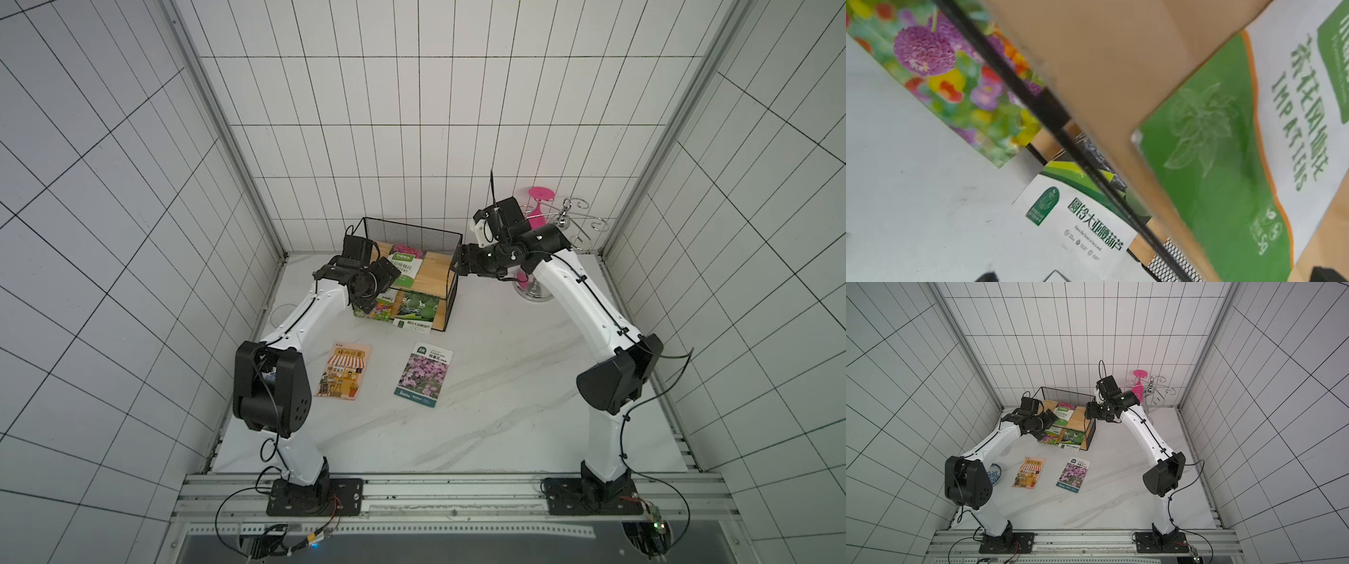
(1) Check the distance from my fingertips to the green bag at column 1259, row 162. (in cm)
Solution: Roughly 5.3 cm.
